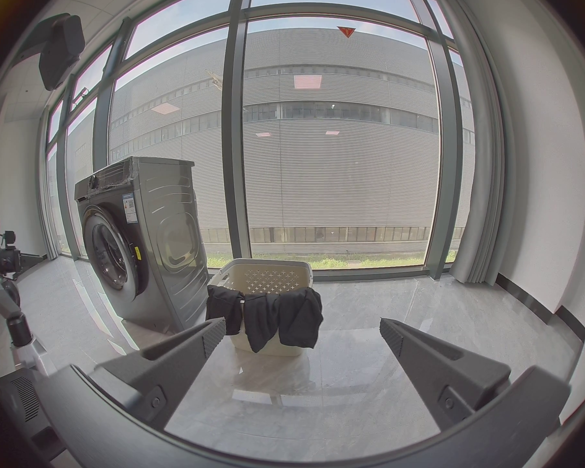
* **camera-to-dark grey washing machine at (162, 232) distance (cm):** 59.8
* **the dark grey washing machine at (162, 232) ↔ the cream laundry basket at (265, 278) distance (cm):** 50.1
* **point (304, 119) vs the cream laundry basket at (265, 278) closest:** cream laundry basket at (265, 278)
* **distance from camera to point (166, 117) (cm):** 92.8
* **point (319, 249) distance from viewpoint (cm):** 118.2
